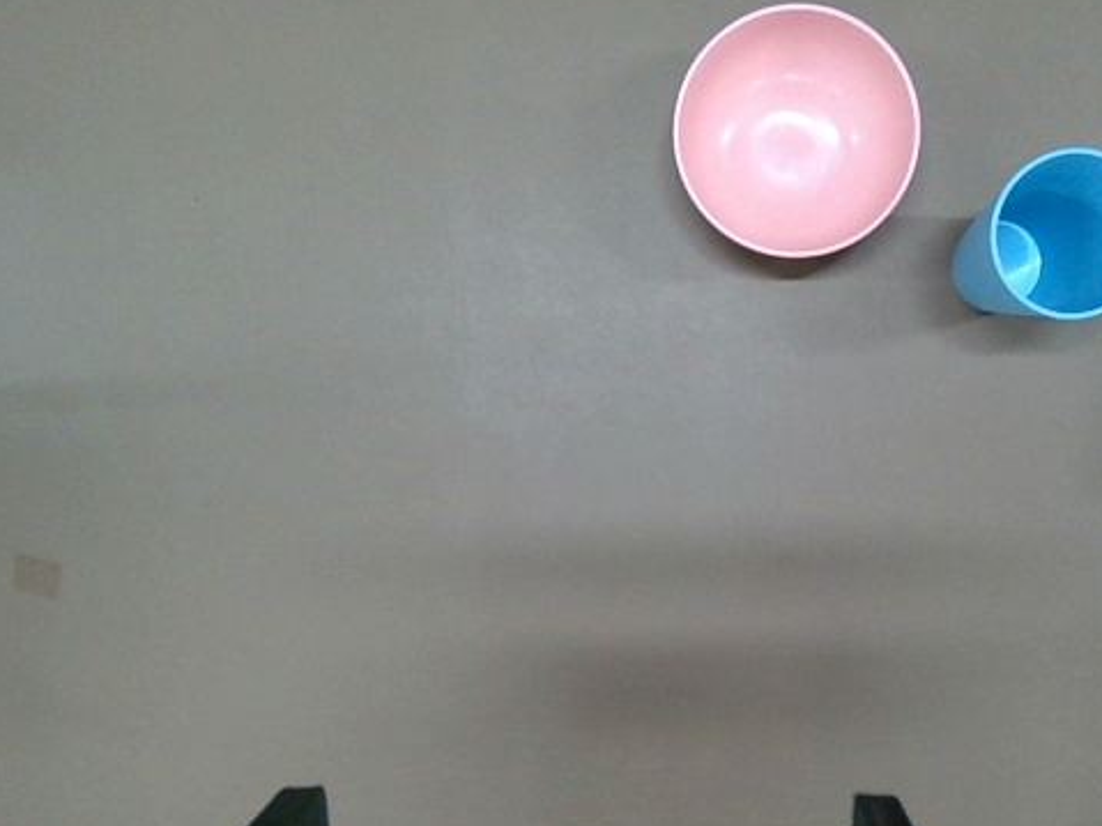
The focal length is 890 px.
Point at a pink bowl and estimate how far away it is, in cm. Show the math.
Location: (797, 127)
Opposite edges: (797, 5), (797, 256)
Size in the image = 256 − 5 = 251 px
Physical size ≈ 13.4 cm
Distance = focal length × physical size / size in the image = 890 × 13.4 / 251 = 47.5 cm
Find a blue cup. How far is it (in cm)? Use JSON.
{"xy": [1061, 245], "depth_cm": 51.5}
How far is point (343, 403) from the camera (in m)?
0.56
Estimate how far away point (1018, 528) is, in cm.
56.0
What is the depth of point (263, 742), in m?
0.58
